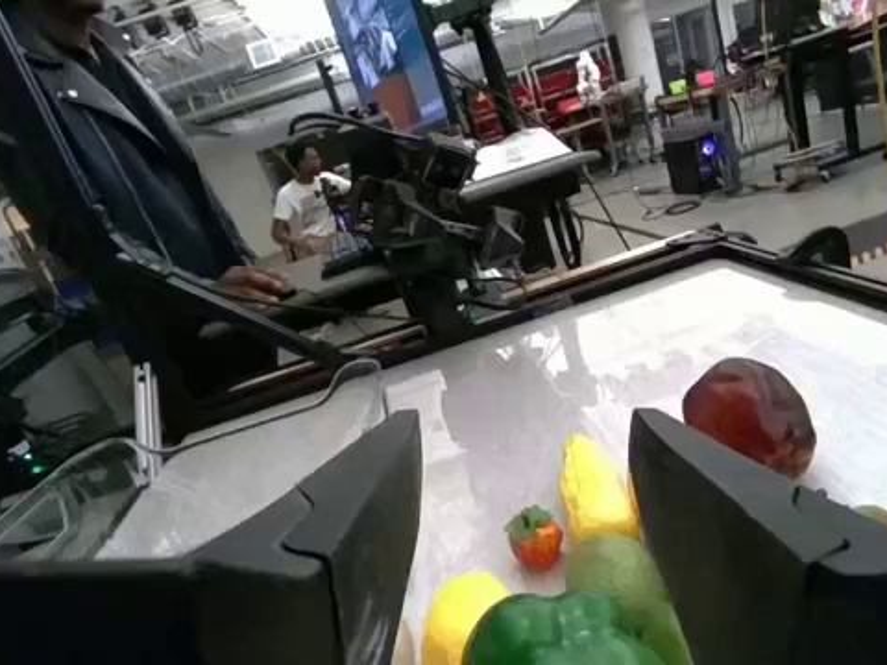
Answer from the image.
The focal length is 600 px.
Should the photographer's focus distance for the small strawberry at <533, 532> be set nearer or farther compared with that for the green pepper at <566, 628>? farther
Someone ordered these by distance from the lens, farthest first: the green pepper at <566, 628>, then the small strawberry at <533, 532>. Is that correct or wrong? wrong
